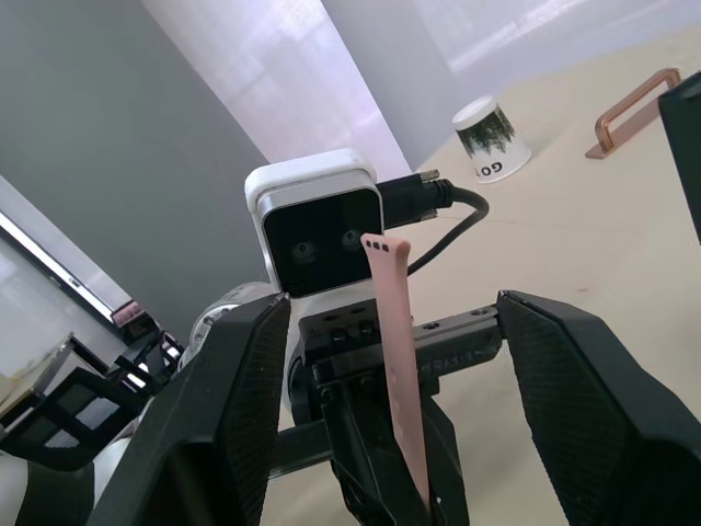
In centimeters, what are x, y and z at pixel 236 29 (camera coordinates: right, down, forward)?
(-32.2, -65.9, 118.4)

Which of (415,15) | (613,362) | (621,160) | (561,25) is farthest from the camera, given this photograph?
(415,15)

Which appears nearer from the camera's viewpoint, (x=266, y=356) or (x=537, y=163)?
(x=266, y=356)

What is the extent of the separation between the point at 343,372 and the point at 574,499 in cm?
8.3

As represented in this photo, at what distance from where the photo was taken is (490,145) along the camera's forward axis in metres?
0.519

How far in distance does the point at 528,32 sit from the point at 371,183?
2.798ft

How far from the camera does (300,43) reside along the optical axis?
3.919 ft

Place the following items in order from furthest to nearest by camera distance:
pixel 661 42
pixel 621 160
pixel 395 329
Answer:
1. pixel 661 42
2. pixel 621 160
3. pixel 395 329

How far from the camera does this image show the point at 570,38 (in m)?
0.761

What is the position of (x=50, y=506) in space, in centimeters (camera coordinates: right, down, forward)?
(-18.1, 14.4, 25.9)

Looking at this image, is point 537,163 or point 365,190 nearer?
point 365,190

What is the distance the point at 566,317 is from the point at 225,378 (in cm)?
5.9

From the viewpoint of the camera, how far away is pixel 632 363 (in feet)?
0.217

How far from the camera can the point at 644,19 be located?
654mm

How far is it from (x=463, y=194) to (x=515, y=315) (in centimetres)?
10.1

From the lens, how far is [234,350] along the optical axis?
0.231 ft

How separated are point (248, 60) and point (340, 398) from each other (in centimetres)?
128.8

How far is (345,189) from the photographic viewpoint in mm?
146

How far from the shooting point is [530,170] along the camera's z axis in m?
0.511

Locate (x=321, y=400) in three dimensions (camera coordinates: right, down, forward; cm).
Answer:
(-1.0, 4.5, 14.4)

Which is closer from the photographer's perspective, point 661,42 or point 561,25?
point 661,42

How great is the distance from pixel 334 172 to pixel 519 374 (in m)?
0.089

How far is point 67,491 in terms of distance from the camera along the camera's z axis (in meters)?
0.267
